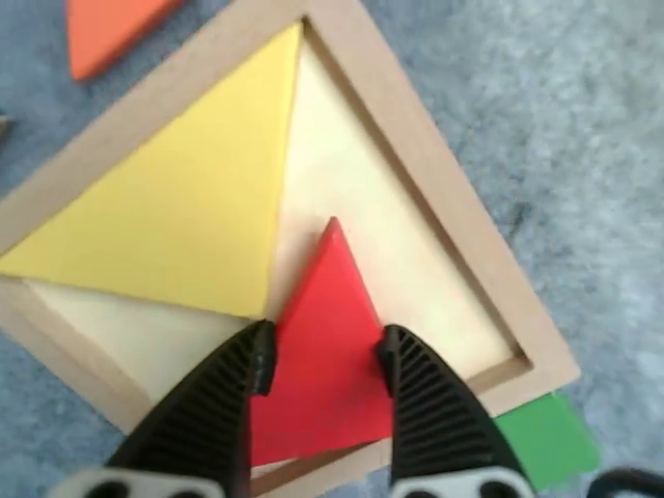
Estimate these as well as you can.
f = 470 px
Input: Next, the distance between pixel 367,136 and the tray at 436,176. Give it in centimeters. Answer in JSON.
Output: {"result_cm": 1.8}
Input: quick check: pixel 618,431 or pixel 367,136 closer to cam? Answer in JSON.
Output: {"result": "pixel 367,136"}
Input: Give me the range from the camera to the tray at 436,176. Give it in centimeters. Answer in JSON.
Output: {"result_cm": 10.2}
Input: What's the range from the camera to pixel 608,94, in centimeters? Answer in JSON.
Output: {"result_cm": 10.3}
Input: Is pixel 51,149 at a shallower depth than pixel 208,33? Answer in JSON.
Output: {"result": false}
Input: Tell me how far into the scene pixel 283,121 sits, measured from the camera. Give it in centimeters. Answer in JSON.
Output: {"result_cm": 9.6}
Input: Distance of pixel 51,149 relative to pixel 618,431, in centimeters? Answer in JSON.
Output: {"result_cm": 17.6}
Input: distance pixel 608,94 and pixel 316,358
Give it in centimeters. Answer in JSON.
Output: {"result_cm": 8.9}
